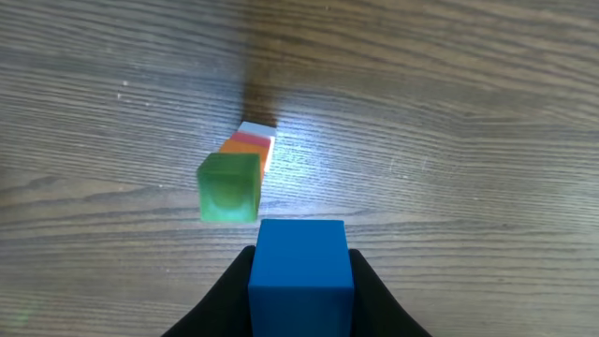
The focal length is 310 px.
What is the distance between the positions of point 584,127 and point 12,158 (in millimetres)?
448

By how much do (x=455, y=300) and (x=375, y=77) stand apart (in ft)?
0.76

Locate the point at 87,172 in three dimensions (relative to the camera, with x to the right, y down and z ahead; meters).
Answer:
(-0.168, 0.001, 0.240)

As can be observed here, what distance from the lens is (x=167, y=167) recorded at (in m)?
0.24

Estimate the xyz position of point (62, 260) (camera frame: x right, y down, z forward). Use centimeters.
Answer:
(-21.0, 7.9, 26.8)

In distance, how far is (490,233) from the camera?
271 mm

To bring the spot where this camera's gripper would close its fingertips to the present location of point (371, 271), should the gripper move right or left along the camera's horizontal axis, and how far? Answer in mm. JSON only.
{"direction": "right", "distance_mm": 18}

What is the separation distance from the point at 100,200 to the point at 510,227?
35.3 cm

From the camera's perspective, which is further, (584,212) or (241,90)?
(584,212)

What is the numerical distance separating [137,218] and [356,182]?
0.18 metres

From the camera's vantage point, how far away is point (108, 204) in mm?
250

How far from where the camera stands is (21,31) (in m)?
0.20

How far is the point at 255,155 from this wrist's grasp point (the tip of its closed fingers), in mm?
70

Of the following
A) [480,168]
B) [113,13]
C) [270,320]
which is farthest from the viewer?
[480,168]

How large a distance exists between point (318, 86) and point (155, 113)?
122 mm

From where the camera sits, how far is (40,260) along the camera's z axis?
267 millimetres

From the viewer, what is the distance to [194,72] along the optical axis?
21.6 centimetres

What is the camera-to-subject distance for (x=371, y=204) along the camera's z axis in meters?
0.26

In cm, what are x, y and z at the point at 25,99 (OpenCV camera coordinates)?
(-19.9, -5.2, 21.9)

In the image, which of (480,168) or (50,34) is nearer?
(50,34)

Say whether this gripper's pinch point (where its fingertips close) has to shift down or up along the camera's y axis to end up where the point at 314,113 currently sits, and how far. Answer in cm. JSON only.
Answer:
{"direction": "up", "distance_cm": 7.3}

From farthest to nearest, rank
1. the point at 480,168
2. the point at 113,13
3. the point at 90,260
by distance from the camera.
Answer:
the point at 90,260, the point at 480,168, the point at 113,13

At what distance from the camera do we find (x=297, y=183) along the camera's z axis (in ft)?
0.81

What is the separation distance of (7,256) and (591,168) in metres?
0.50

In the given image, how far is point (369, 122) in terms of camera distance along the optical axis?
232 mm

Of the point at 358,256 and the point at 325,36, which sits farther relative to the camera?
the point at 325,36

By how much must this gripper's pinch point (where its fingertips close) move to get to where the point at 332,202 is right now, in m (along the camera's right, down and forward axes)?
(0.027, -0.003, 0.158)
